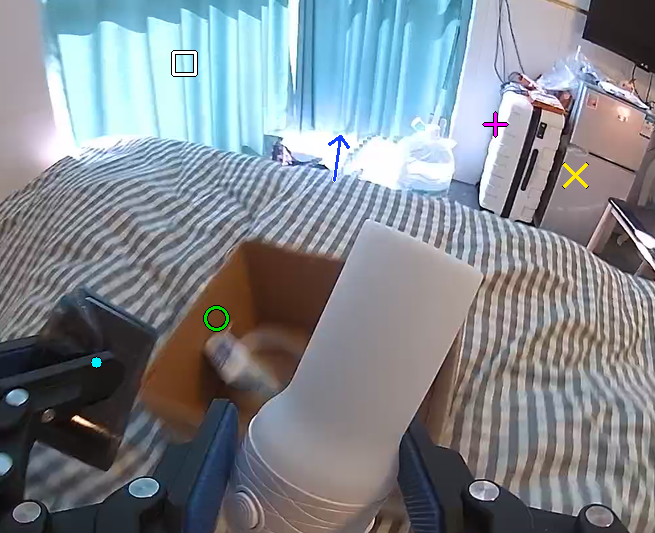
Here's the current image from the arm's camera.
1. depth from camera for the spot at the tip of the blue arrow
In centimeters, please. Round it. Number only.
236
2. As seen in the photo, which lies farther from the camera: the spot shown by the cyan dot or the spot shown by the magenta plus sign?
spot shown by the magenta plus sign
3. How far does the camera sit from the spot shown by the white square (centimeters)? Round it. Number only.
124
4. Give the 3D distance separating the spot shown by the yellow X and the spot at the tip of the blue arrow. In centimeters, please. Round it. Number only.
135
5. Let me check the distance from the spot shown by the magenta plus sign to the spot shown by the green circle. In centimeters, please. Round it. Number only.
202
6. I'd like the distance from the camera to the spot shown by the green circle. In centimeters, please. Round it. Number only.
36
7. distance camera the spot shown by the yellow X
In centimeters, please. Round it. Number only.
159
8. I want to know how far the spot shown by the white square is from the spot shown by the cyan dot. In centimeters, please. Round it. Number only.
141
